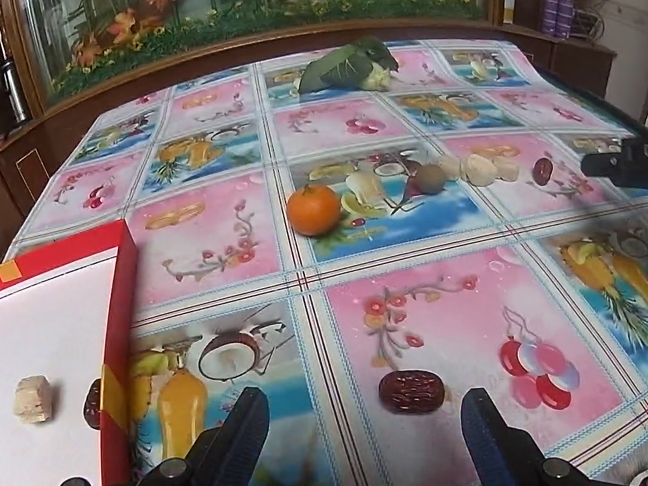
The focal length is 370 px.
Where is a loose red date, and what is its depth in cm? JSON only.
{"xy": [410, 391], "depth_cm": 16.7}
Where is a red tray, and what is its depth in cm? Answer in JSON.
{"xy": [118, 311], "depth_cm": 18.0}
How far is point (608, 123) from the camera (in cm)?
40.7
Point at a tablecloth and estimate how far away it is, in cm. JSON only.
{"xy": [430, 250], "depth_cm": 23.2}
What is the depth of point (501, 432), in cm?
8.6
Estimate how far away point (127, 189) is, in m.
0.314
